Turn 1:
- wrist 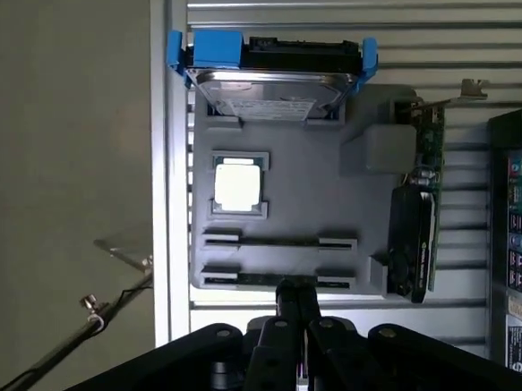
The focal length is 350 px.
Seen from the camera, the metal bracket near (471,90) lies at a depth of 22cm.
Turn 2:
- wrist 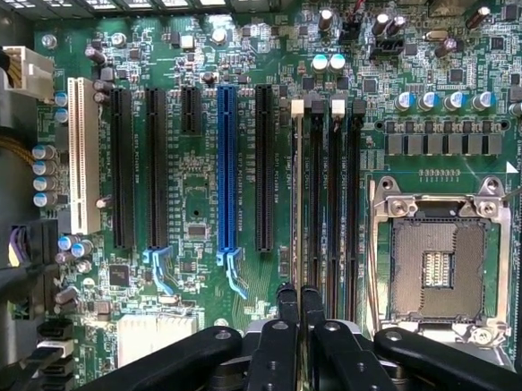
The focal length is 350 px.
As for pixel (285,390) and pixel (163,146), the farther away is pixel (163,146).
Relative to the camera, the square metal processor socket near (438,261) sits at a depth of 19cm.
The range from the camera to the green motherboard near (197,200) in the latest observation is 20cm.
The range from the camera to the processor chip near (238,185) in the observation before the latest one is 33cm.
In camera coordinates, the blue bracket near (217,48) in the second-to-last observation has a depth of 19cm.
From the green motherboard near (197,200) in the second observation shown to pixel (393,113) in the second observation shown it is 12cm.
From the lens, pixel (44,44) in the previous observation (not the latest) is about 126cm away.
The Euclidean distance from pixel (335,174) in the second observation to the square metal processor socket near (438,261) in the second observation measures 7cm.
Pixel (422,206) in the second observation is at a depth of 19cm.
